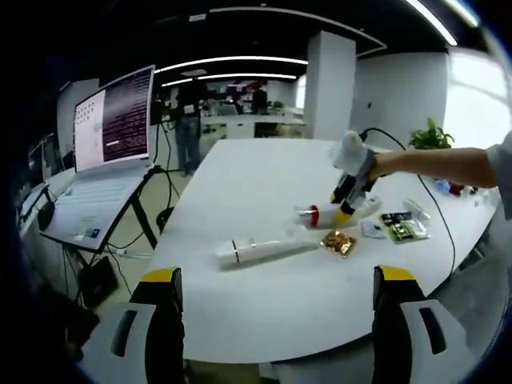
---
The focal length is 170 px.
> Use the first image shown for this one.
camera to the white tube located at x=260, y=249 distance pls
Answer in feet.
0.9 ft
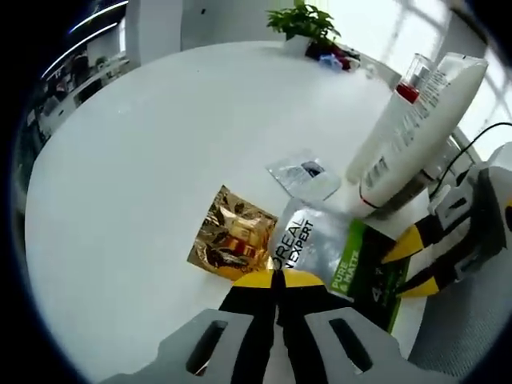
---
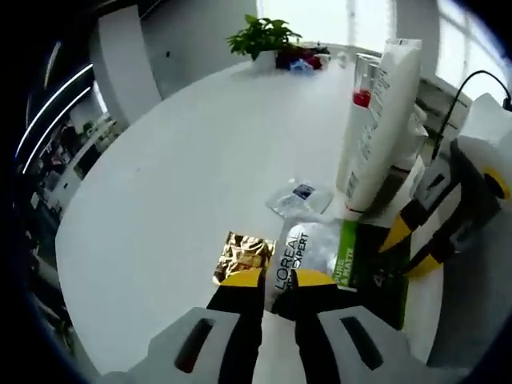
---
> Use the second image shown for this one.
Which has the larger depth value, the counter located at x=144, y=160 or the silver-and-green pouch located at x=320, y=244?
the counter
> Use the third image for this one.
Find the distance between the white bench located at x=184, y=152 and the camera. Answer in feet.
1.0 ft
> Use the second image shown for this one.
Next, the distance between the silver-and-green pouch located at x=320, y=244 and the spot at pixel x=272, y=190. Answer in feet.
0.2 ft
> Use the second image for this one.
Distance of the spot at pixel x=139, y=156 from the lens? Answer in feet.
0.5 ft
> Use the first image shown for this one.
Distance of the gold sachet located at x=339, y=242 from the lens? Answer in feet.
1.1 ft
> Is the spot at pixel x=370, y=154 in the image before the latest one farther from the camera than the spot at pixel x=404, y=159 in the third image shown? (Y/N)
Y
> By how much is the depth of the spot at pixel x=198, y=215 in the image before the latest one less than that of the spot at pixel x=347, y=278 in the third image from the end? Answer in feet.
0.4 ft
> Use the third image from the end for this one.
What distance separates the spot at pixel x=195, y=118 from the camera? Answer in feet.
6.1 ft
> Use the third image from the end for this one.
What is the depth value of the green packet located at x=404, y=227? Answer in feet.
1.2 ft
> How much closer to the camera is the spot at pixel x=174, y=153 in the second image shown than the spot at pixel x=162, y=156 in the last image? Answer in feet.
0.5 ft
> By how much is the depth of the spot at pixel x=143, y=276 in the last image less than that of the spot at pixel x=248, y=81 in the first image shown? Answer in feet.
12.7 ft
